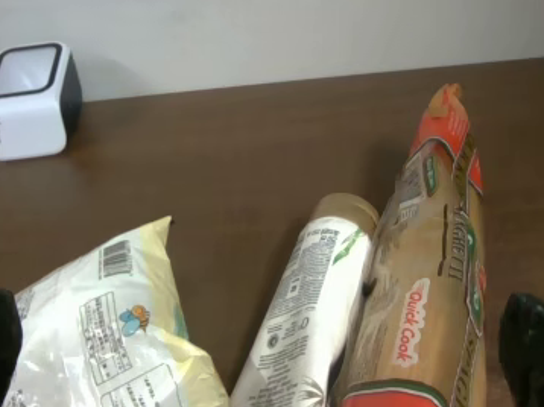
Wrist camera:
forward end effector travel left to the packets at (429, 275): 12 centimeters
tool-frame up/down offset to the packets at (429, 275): Down by 9 centimeters
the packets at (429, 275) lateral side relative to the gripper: Right
